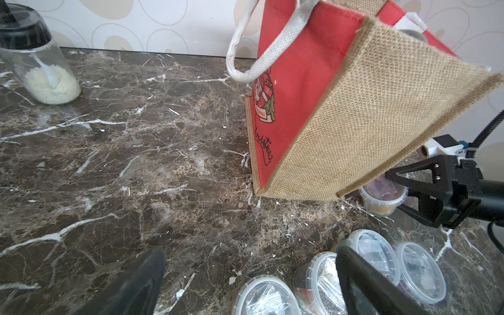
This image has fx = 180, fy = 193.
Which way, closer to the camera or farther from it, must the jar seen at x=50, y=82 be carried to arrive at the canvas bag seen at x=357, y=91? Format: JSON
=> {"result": "closer"}
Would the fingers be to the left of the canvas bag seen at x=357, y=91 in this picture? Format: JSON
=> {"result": true}
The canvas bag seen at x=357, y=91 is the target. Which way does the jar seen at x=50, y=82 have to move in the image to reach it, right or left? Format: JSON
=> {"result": "right"}
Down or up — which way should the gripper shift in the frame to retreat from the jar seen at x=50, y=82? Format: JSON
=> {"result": "down"}
